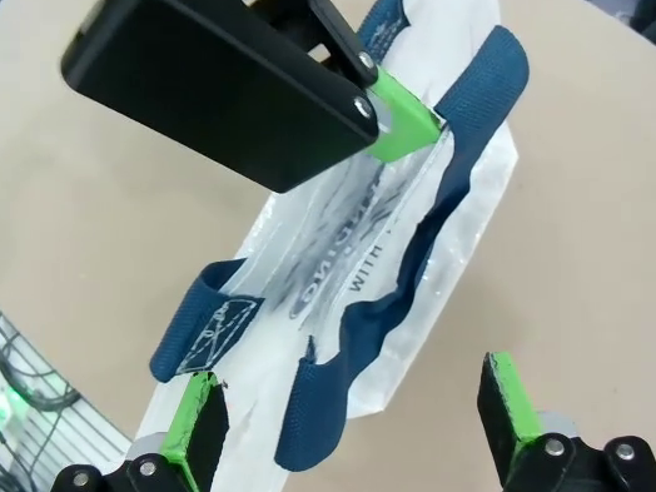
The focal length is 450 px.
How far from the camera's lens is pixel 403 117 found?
0.122m

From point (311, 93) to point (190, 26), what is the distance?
0.089ft

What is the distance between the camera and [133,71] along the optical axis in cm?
7.3

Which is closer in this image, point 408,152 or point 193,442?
point 193,442

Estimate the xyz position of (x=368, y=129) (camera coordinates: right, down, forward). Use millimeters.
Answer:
(9, -26, 97)

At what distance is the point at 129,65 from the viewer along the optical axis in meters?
0.072

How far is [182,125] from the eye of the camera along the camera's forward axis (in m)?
0.085

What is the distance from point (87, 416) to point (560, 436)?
55.1 centimetres

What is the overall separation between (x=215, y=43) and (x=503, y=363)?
110 mm

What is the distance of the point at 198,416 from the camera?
0.355ft

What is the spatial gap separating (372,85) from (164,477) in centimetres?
10.6

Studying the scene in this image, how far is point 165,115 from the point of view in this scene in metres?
0.082

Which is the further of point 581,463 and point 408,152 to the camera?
point 408,152

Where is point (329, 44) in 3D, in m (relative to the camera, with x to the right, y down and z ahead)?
(0.001, -0.049, 0.103)

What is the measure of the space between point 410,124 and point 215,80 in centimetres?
6.5

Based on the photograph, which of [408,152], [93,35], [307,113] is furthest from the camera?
[408,152]

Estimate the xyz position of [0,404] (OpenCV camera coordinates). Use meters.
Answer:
(-0.434, 0.213, 0.462)

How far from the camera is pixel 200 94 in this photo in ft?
0.264

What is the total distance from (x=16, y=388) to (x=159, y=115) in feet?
1.904

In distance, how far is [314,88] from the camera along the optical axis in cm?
8.7

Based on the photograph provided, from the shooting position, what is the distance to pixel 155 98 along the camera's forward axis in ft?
0.259

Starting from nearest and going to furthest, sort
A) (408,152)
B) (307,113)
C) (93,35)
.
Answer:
(93,35) → (307,113) → (408,152)

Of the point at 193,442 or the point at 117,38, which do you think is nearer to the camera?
the point at 117,38
